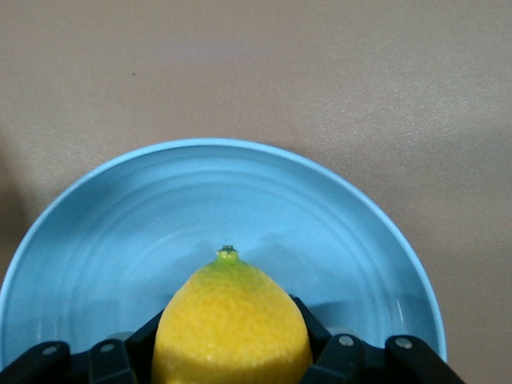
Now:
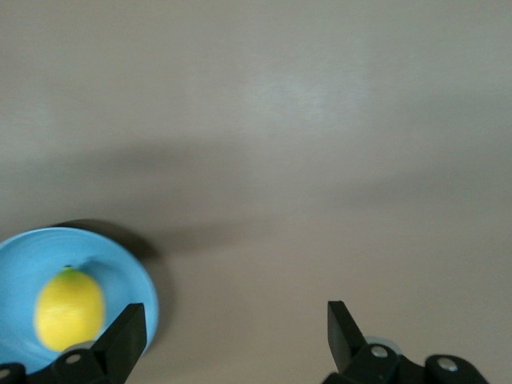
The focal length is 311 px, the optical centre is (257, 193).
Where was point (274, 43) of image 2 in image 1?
out of view
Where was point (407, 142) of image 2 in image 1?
out of view
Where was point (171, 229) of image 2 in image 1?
[462, 187]
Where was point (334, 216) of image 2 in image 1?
out of view
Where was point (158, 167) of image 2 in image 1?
[449, 28]
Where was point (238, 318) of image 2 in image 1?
out of view
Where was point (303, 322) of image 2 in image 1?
out of view
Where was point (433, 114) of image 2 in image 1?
out of view
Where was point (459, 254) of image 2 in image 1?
out of view
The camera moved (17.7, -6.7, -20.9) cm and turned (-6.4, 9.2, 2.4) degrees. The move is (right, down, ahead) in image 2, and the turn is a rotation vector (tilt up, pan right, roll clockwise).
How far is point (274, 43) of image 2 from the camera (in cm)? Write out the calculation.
In image 1: out of view, so can't triangulate
Depth ≈ 33.9 cm
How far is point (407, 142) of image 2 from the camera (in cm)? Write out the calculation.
In image 1: out of view, so can't triangulate
Depth ≈ 37.7 cm
